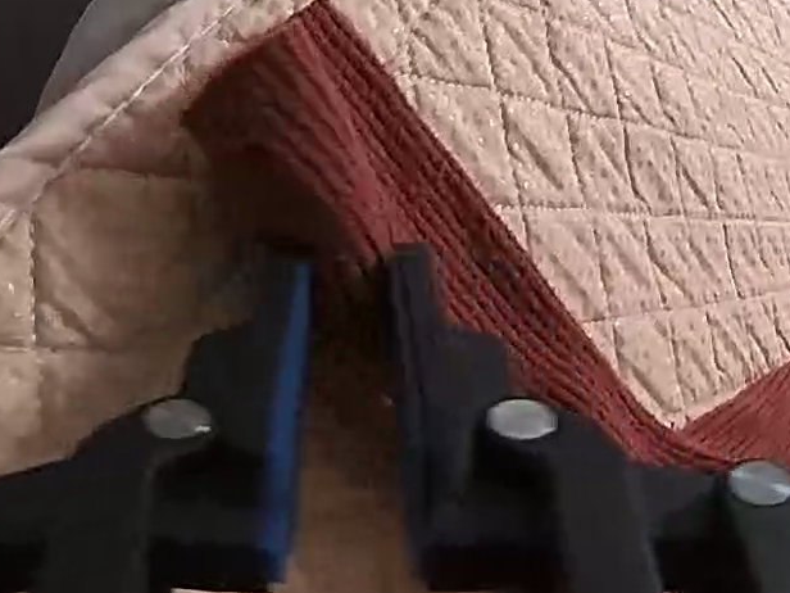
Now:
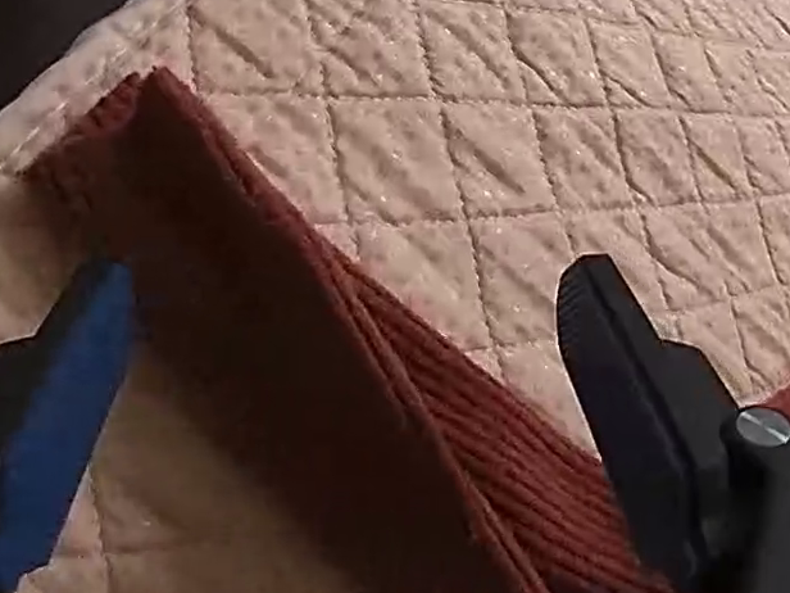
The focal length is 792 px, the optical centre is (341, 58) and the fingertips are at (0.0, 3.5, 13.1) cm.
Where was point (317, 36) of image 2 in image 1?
[403, 17]
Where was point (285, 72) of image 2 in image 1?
[379, 47]
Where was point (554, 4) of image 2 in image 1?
[581, 19]
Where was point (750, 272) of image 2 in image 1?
[719, 284]
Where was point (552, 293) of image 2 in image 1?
[583, 283]
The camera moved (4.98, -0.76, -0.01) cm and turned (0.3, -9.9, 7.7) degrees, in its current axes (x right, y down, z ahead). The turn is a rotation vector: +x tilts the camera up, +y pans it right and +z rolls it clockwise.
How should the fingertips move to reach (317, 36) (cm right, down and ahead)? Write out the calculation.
In image 1: (403, 17)
Lens distortion: small
Without the rotation = (403, 17) rotated by (-0.3, 9.9, -7.7) degrees = (537, 3)
Shift in x = 537 − 317 = 220 px
Pixels from centre = 537 − 341 = 196 px
Depth = (focal length × move right − pixels from centre × move ahead) / shift = (792 × 4.98 − 196 × (-0.01)) / 220 = (3944.16 − (-1.96)) / 220 = 3946.12 / 220 = 17.9 cm
Right of the camera = (x − centre x) × depth / focal length = (317 − 341) × 17.9 / 792 = -0.5 cm
Down from the camera = (y − centre y) × depth / focal length = (36 − 58) × 17.9 / 792 = -0.5 cm
From the fingertips = (right, down, depth) − fingertips = (-0.5, -0.5, 17.9) − (0.0, 3.5, 13.1) = (-0.5, -4.0, 4.8) cm
Between the fingers? no
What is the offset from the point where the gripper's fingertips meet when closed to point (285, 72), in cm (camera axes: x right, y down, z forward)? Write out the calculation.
In image 1: (379, 47)
Lens distortion: small
Without the rotation = (379, 47) rotated by (-0.3, 9.9, -7.7) degrees = (517, 36)
Shift in x = 517 − 285 = 232 px
Pixels from centre = 517 − 341 = 176 px
Depth = (focal length × move right − pixels from centre × move ahead) / shift = (792 × 4.98 − 176 × (-0.01)) / 232 = (3944.16 − (-1.76)) / 232 = 3945.92 / 232 = 17.0 cm
Right of the camera = (x − centre x) × depth / focal length = (285 − 341) × 17.0 / 792 = -1.2 cm
Down from the camera = (y − centre y) × depth / focal length = (72 − 58) × 17.0 / 792 = 0.3 cm
From the fingertips = (right, down, depth) − fingertips = (-1.2, 0.3, 17.0) − (0.0, 3.5, 13.1) = (-1.2, -3.2, 3.9) cm
Between the fingers? no
